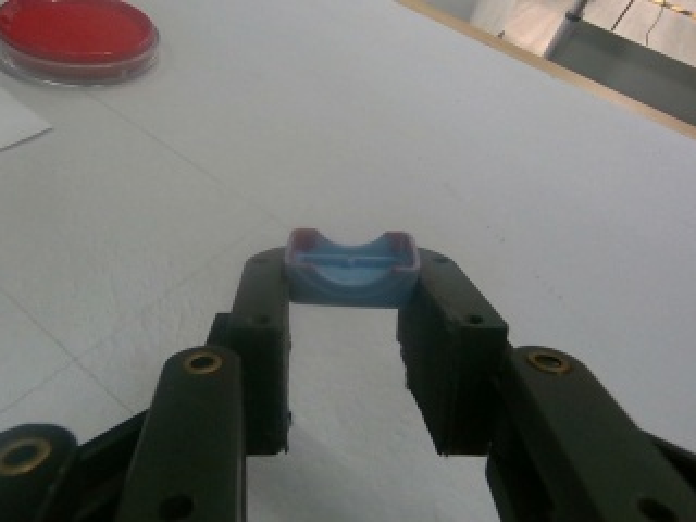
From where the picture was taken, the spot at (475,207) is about 235 millimeters away.
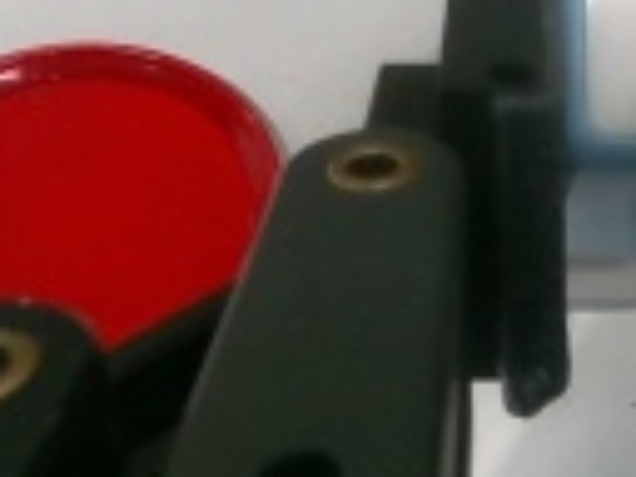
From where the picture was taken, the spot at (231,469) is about 58 millimeters away.
